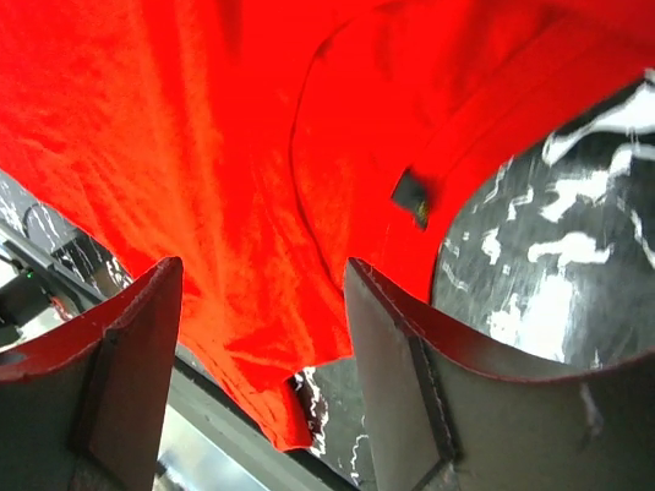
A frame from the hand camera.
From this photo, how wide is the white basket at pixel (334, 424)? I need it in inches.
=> not in frame
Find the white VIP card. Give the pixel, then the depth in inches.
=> not visible
